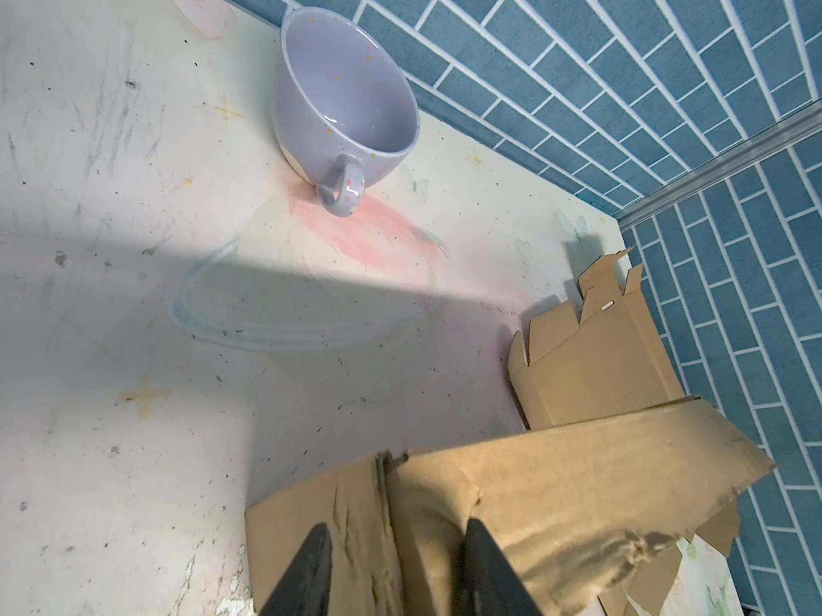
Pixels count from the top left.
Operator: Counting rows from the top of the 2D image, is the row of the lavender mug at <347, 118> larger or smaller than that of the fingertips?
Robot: Smaller.
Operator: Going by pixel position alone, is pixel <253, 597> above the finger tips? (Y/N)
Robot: N.
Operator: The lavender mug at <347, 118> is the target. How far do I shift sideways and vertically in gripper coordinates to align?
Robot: 4.0 centimeters left, 11.3 centimeters up.
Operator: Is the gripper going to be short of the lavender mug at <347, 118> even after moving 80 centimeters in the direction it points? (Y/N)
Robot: N.
